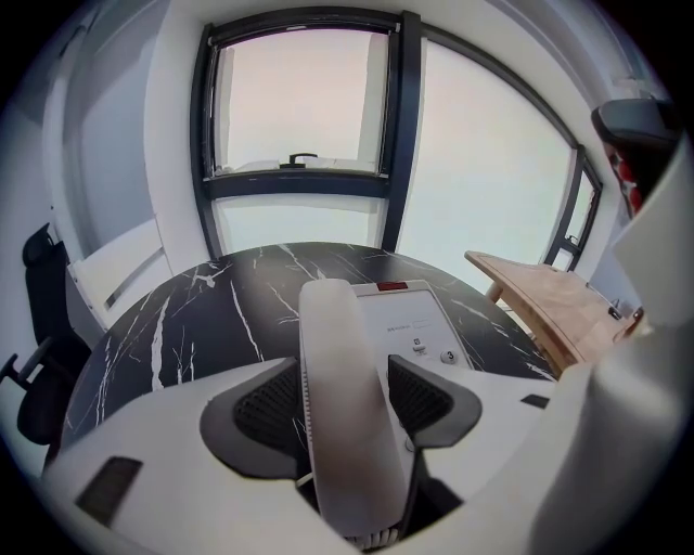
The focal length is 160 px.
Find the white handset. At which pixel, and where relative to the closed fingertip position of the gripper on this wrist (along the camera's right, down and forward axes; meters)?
(332, 324), offset (-0.016, -0.023, -0.008)

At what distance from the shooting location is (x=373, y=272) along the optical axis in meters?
0.360

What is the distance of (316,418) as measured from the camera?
0.233 ft

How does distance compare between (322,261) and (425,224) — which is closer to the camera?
(322,261)

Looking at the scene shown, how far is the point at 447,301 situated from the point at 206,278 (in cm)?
50.1

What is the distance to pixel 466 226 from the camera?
2.686 feet

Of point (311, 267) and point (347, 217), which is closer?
point (311, 267)

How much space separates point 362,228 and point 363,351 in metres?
0.793

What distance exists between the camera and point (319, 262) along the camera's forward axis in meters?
0.381

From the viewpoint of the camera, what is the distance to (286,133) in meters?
0.570

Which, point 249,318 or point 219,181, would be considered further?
point 219,181

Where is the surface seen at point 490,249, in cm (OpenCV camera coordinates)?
(100.1, -18.6, 90.7)

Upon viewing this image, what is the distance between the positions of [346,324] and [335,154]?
79.9cm

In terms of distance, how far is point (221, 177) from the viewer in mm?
582

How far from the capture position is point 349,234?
841 millimetres

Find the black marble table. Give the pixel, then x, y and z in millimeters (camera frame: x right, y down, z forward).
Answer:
(216, 315), at (-204, 62, 216)

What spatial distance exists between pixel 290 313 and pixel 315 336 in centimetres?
15.4

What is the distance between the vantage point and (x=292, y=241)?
83.9 cm

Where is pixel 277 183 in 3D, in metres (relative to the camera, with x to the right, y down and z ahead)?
(-0.304, -0.413, 0.638)
